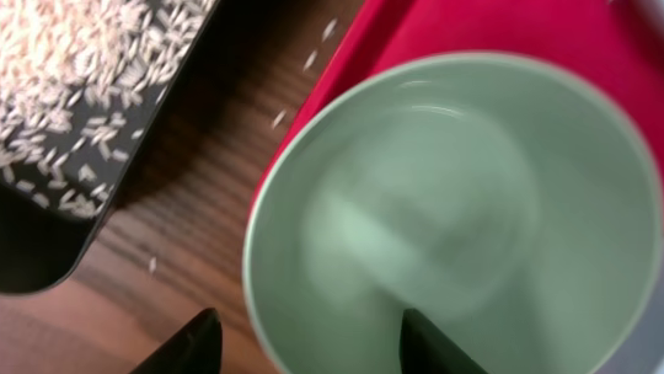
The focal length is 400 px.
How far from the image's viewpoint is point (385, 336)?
0.15 meters

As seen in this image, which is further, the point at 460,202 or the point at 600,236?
the point at 460,202

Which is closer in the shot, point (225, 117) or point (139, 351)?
point (225, 117)

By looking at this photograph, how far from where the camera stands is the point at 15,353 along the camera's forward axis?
170mm

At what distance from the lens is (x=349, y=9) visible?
141mm

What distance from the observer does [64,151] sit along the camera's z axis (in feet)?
0.47

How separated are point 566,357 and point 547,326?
0.42 inches

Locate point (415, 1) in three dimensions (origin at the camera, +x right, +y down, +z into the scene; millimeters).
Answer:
(29, -64, 140)

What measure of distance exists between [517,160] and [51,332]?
0.675 ft

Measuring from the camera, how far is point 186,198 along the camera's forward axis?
0.16 m

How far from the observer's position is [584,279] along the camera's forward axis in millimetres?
136

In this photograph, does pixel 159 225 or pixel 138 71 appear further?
pixel 159 225

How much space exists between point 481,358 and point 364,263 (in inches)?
2.10

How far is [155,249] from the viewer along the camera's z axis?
6.33 inches

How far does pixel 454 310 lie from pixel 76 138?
157 millimetres

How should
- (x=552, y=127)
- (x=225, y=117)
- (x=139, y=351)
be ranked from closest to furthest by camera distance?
1. (x=552, y=127)
2. (x=225, y=117)
3. (x=139, y=351)

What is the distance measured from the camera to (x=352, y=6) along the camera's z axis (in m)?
0.14

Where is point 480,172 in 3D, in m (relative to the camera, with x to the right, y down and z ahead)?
(0.055, -0.005, 0.151)

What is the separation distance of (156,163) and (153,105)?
23mm

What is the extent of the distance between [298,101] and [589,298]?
0.12 meters

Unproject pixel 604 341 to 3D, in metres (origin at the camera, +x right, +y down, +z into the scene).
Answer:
(0.087, 0.049, 0.130)

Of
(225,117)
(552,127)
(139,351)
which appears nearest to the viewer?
(552,127)

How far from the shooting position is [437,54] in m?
0.15
